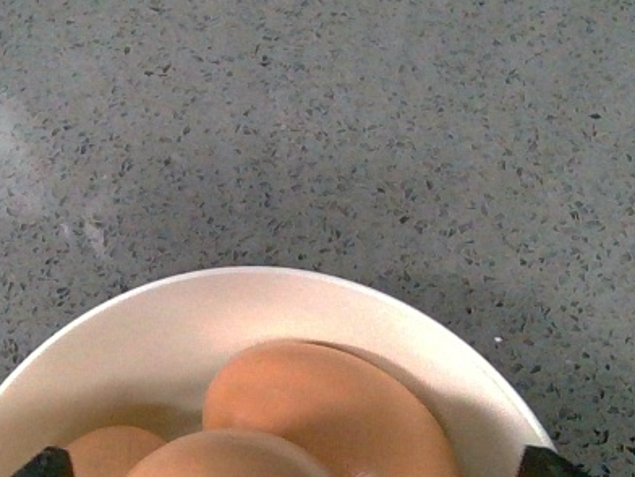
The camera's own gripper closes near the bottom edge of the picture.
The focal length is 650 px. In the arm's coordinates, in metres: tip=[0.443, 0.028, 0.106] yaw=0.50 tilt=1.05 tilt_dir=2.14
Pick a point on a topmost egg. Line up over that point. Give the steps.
Topmost egg: pixel (315, 395)
Spot straight below the gripper: (282, 465)
Error right in the image ≈ 0.007 m
Error up in the image ≈ 0.020 m
Image right, in the arm's axes = (cos(yaw), sin(yaw)) = (cos(0.50), sin(0.50)) = (0.878, 0.479)
Image up, in the arm's axes = (-sin(yaw), cos(yaw)) = (-0.479, 0.878)
Move = error right × image right + error up × image up = 0.007 × (0.878, 0.479) + 0.020 × (-0.479, 0.878) = (-0.003, 0.021) m
Goal = tip + move = (0.443, 0.028) + (-0.003, 0.021) = (0.440, 0.049) m
Distance to move = √((-0.003)² + 0.021²) = 0.021 m
Lined up to begin with (within 0.02 m)? 0.021 ≥ 0.02, so no
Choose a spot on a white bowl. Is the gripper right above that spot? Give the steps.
White bowl: pixel (138, 360)
Spot straight below the gripper: (282, 465)
Error right in the image ≈ -0.031 m
Error up in the image ≈ 0.032 m
Image right, in the arm's axes = (cos(yaw), sin(yaw)) = (cos(0.50), sin(0.50)) = (0.878, 0.479)
Image up, in the arm's axes = (-sin(yaw), cos(yaw)) = (-0.479, 0.878)
Move = error right × image right + error up × image up = -0.031 × (0.878, 0.479) + 0.032 × (-0.479, 0.878) = (-0.043, 0.013) m
Goal = tip + move = (0.443, 0.028) + (-0.043, 0.013) = (0.400, 0.041) m
Distance to move = √((-0.043)² + 0.013²) = 0.045 m
Lined up (within 0.02 m)? 0.045 ≥ 0.02, so no
